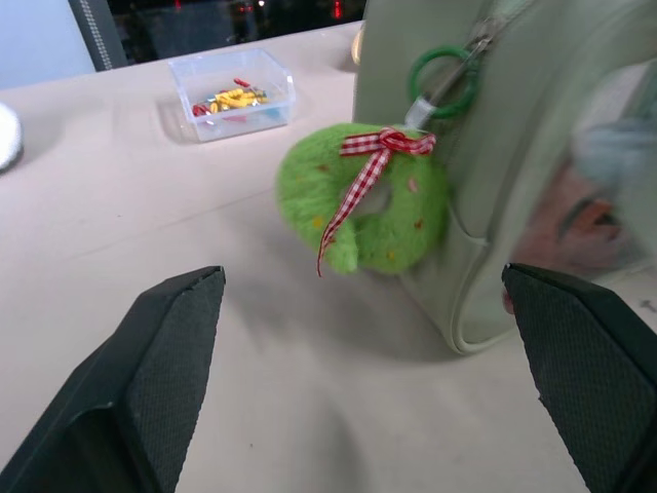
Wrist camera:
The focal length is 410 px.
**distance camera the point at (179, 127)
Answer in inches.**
~15.7 in

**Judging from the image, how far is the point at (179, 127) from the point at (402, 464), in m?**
~0.363 m

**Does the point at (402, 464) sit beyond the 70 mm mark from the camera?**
Yep

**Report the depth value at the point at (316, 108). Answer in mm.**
~420 mm

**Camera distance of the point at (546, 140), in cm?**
~12.0 cm

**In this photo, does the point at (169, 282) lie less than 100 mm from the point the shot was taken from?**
Yep

